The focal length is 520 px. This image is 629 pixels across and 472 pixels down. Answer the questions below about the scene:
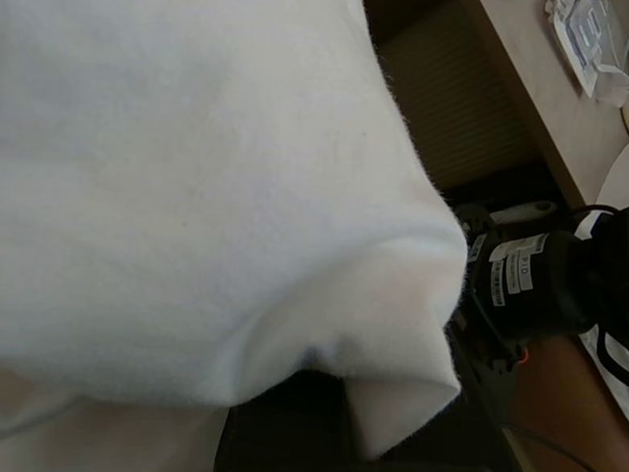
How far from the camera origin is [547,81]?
578mm

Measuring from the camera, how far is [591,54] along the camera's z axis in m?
0.648

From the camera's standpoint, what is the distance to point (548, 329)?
393 mm

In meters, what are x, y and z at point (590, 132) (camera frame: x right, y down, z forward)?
(0.326, -0.121, 0.628)

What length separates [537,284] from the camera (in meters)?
0.387

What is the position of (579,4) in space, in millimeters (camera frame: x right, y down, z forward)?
(325, -284, 652)

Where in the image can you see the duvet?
(57, 181)

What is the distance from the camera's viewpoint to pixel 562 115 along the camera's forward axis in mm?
585

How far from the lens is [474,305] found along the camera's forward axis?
1.367 feet

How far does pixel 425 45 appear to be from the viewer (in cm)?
71.3

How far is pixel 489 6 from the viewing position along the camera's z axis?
0.530m
